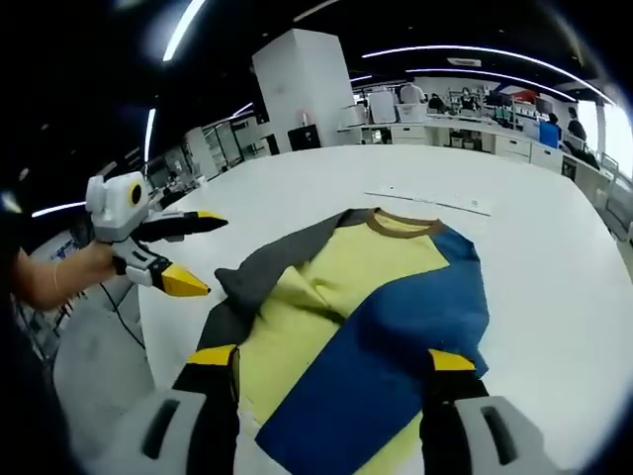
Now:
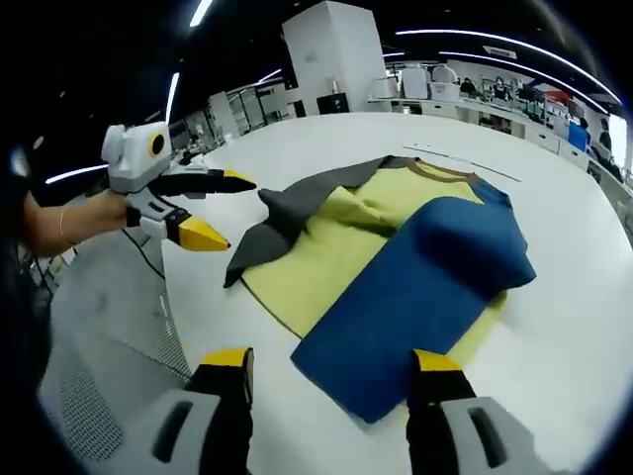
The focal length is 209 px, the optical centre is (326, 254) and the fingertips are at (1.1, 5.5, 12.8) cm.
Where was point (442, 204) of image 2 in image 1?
[387, 294]
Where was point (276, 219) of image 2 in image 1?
[233, 301]
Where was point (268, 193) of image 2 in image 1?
[224, 273]
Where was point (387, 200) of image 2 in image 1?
[338, 276]
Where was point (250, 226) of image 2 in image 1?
[213, 305]
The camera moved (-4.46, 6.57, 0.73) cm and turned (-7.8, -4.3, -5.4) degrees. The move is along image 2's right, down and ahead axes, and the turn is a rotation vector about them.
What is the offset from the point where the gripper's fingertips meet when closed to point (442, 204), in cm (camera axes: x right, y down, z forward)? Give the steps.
Match in image 1: (387, 294)
Lens distortion: too large to triangulate
Depth by eye ≈ 17.5 cm
Right of the camera ≈ 11.1 cm
Down from the camera ≈ -4.8 cm
Offset = (right, down, depth) - fingertips = (11.1, -4.8, 17.5) - (1.1, 5.5, 12.8) = (10.0, -10.3, 4.7) cm
If I closed now, would that point be between the fingertips? no
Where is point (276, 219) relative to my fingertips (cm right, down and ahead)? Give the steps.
Match in image 1: (233, 301)
Lens distortion: too large to triangulate
Depth by eye ≈ 26.6 cm
Right of the camera ≈ -6.6 cm
Down from the camera ≈ -4.6 cm
Offset = (right, down, depth) - fingertips = (-6.6, -4.6, 26.6) - (1.1, 5.5, 12.8) = (-7.7, -10.1, 13.8) cm
If I closed now, would that point be between the fingertips? no
